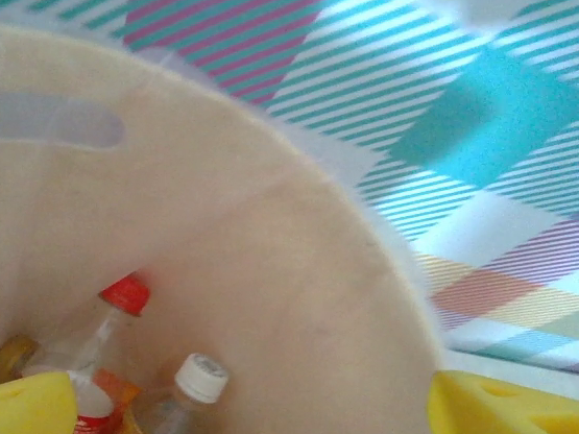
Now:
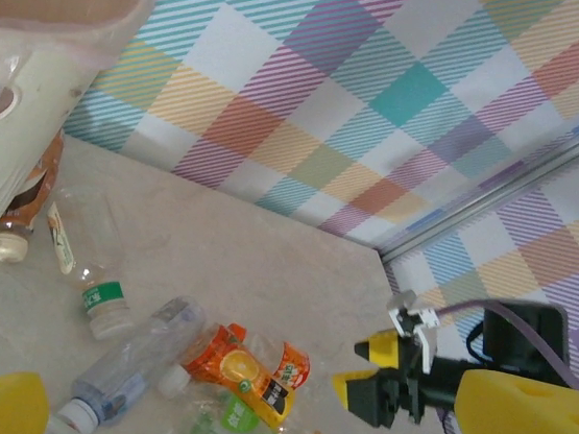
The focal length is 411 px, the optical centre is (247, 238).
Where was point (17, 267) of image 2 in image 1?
out of view
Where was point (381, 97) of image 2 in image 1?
out of view
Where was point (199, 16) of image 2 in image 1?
[442, 206]
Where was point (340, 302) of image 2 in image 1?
out of view
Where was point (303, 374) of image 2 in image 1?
out of view
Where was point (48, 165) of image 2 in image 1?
hidden
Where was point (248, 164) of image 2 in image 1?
[477, 322]
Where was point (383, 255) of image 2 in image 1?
out of view
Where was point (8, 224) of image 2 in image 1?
out of view
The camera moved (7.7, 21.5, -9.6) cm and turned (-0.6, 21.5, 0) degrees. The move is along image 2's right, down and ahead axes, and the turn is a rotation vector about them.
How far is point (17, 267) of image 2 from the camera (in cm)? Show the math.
Match in image 1: out of view, so can't triangulate
Depth ~ 40.7 cm
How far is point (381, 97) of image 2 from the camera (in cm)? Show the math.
Match in image 1: out of view, so can't triangulate
Depth ~ 59.1 cm
